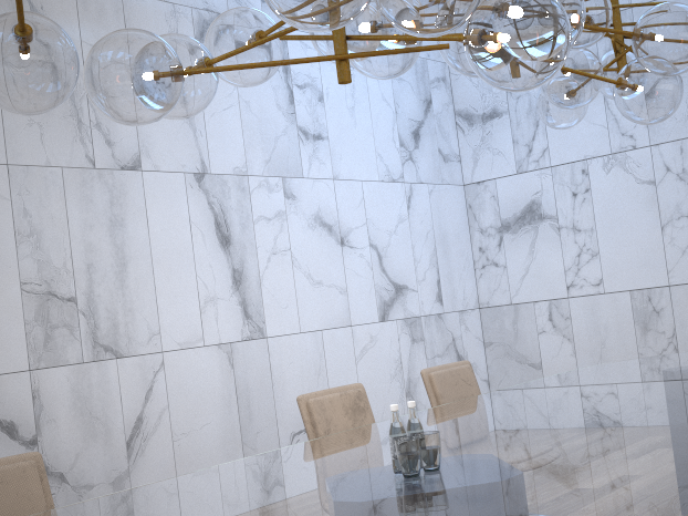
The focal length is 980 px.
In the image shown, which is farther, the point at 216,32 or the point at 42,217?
the point at 42,217

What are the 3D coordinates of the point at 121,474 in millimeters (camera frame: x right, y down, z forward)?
(-1428, 1389, 6372)

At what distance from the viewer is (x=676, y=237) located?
8442mm

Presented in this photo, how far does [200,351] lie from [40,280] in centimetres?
133

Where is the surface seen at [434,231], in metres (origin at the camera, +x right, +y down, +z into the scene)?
(0.86, -0.25, 9.36)

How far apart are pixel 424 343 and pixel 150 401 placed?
3140 mm

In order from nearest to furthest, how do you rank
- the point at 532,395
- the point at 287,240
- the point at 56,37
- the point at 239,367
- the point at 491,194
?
1. the point at 56,37
2. the point at 532,395
3. the point at 239,367
4. the point at 287,240
5. the point at 491,194

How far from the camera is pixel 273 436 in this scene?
24.4 ft

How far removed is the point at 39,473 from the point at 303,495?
121 centimetres

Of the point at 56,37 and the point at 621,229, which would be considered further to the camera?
the point at 621,229

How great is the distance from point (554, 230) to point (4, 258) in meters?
5.17

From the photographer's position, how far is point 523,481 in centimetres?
265

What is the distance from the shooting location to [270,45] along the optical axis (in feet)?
11.3

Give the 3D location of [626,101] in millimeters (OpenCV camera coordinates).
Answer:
(1156, -641, 3965)

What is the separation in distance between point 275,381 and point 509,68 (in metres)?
5.31

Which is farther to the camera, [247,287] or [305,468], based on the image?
[247,287]

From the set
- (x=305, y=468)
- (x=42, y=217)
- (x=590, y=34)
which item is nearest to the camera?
(x=305, y=468)

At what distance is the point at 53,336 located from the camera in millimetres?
6138

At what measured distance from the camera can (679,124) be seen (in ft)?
27.5

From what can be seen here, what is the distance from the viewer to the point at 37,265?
20.1 feet

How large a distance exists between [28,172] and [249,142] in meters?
1.95

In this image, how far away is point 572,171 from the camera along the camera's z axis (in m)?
9.08

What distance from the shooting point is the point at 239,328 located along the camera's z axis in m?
7.31
